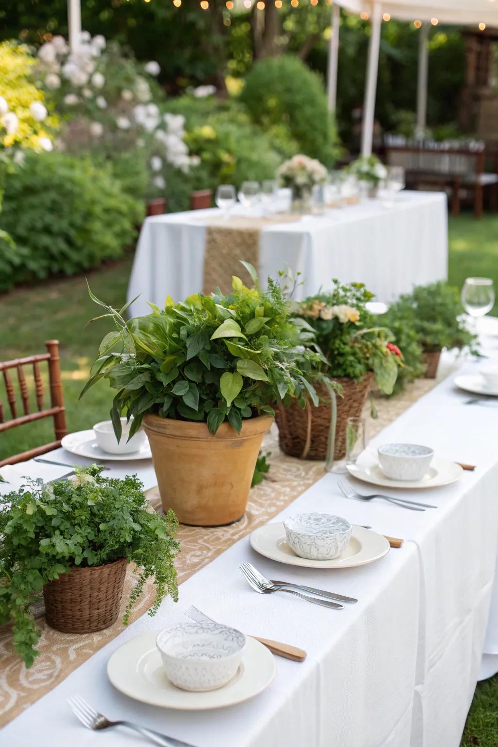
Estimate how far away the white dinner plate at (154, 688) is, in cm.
108.1
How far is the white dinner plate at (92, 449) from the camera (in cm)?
193.3
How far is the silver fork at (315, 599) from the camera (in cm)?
134.6
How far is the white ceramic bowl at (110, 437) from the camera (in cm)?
189.9
